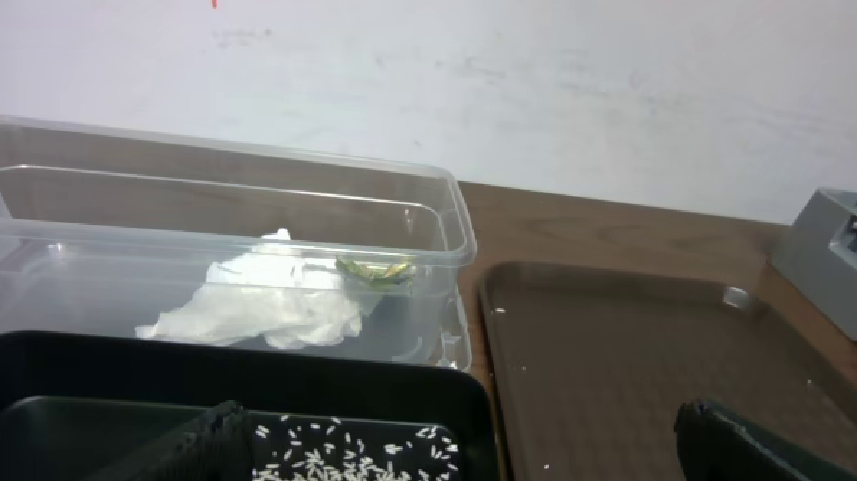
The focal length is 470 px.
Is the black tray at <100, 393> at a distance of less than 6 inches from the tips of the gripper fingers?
No.
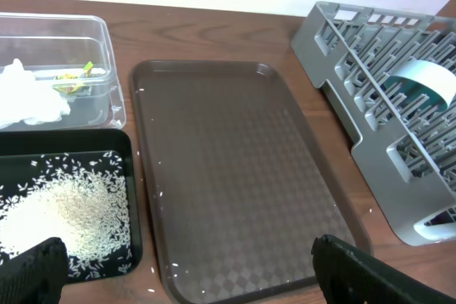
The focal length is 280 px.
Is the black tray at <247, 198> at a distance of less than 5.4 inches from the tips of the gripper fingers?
No.
